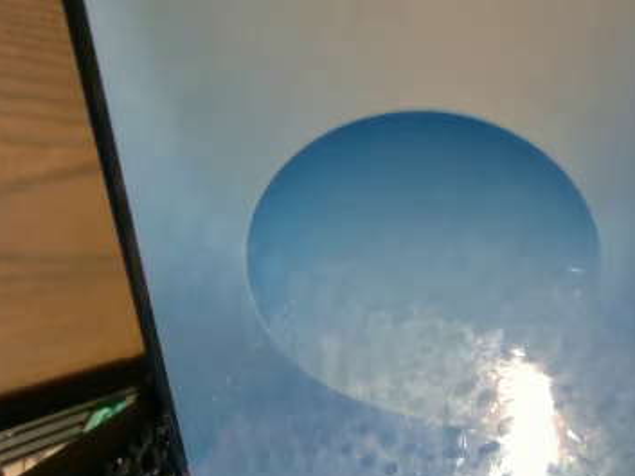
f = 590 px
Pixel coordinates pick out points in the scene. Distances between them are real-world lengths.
The distance of the point at [511, 365] from the point at [301, 45] is about 5.0 cm.
Comparing the point at [9, 417] with the point at [191, 200], the nearer to the camera is the point at [191, 200].
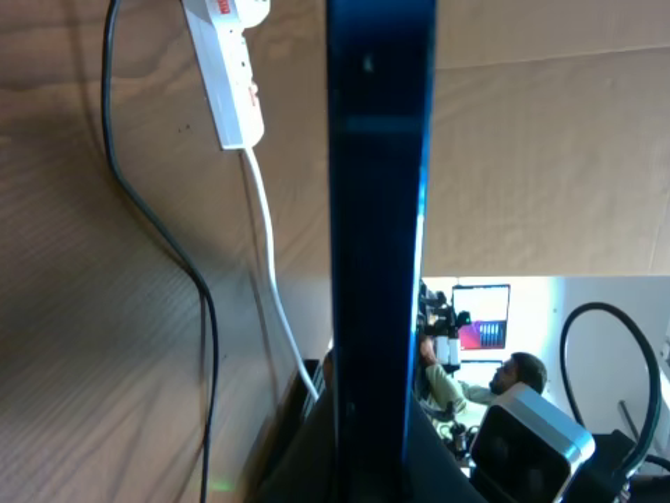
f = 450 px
The distance of the point at [141, 228] from the point at [140, 479] is about 16.7 cm.
Comparing the point at [141, 228] with the point at [211, 345], the nearer to the camera is the point at [141, 228].
